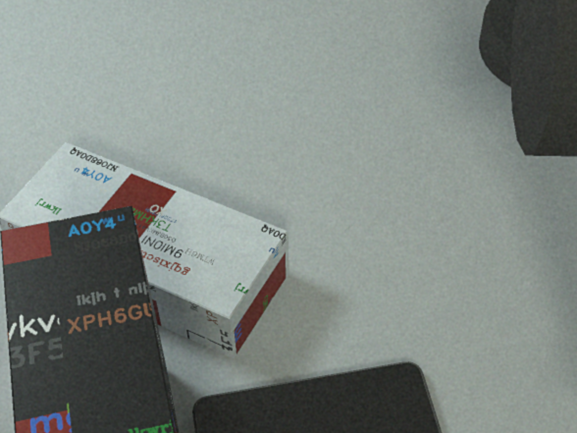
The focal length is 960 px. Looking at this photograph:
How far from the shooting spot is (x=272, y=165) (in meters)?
0.71

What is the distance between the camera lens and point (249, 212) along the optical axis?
0.68 metres

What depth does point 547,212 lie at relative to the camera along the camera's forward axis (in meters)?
0.68

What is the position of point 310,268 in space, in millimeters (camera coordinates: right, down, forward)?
(15, 35, 648)

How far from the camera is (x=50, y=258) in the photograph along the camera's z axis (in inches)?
17.98

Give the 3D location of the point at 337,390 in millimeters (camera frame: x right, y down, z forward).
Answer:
(29, 105, 580)

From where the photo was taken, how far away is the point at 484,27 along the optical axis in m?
0.76

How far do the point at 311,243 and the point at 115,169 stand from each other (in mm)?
142

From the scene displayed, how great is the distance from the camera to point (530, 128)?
41.3cm

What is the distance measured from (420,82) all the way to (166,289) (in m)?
0.30

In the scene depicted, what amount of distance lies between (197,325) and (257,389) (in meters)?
0.05

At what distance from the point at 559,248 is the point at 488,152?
0.322 ft

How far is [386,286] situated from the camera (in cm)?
63.8

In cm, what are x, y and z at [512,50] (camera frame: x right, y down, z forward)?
(10.7, -7.9, 45.5)

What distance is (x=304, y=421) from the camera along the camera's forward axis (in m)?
0.57

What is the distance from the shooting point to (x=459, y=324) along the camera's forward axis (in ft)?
2.03
